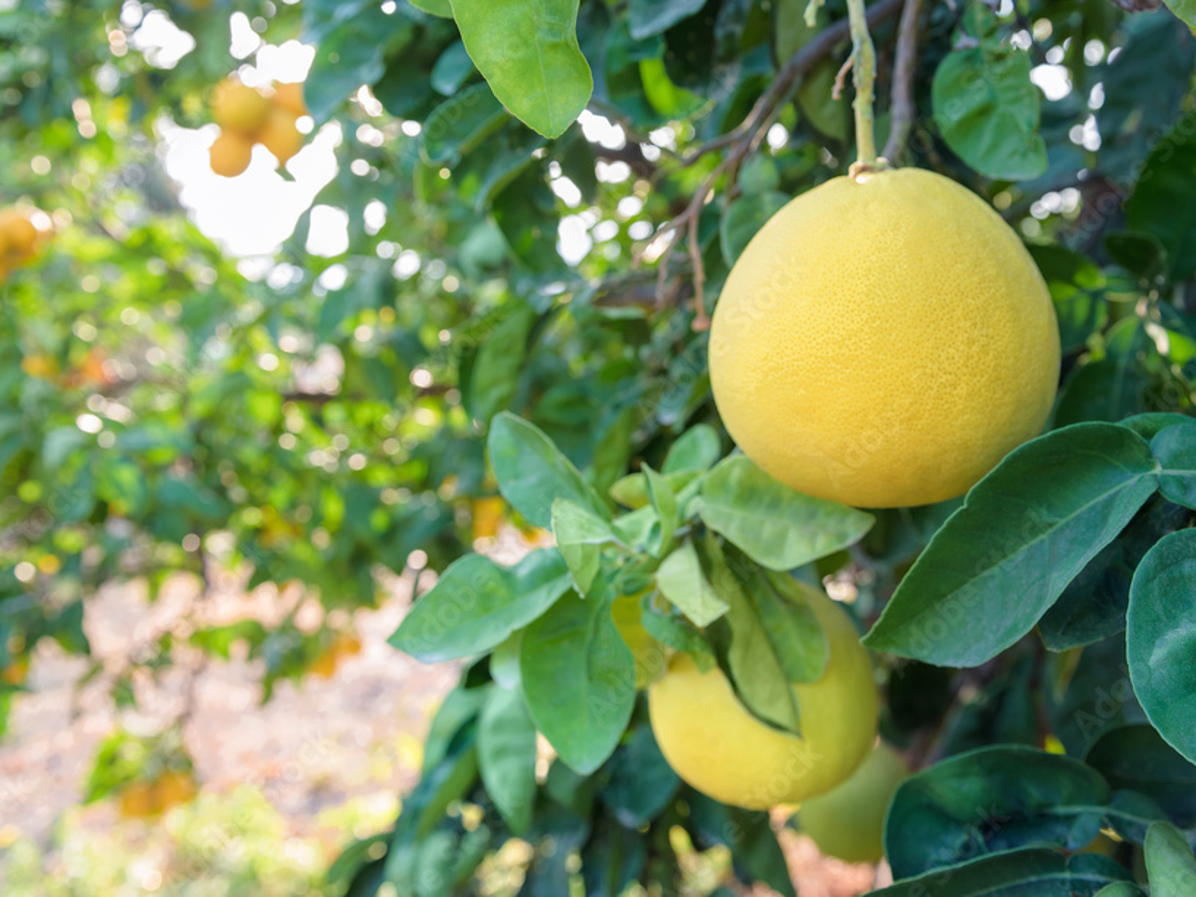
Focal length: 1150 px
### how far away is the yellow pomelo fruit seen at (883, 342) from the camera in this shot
46.3 cm

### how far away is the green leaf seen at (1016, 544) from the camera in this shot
45.0 cm

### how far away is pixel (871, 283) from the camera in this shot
46.5 cm

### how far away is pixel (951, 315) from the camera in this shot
46.4 cm

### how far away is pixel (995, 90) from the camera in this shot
56.1 cm

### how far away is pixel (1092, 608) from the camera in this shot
48.9 cm

